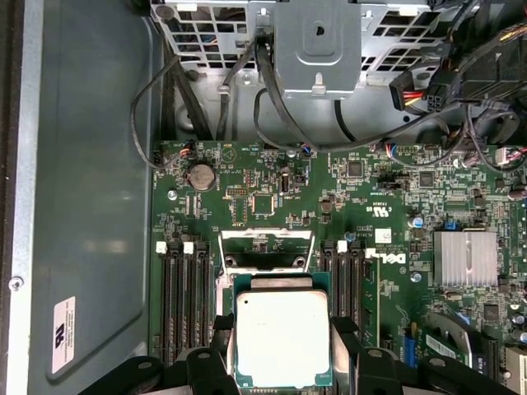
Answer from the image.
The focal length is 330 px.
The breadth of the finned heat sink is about 5 centimeters.
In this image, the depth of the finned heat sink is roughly 25 centimeters.
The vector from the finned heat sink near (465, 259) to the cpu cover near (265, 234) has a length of 16 centimeters.
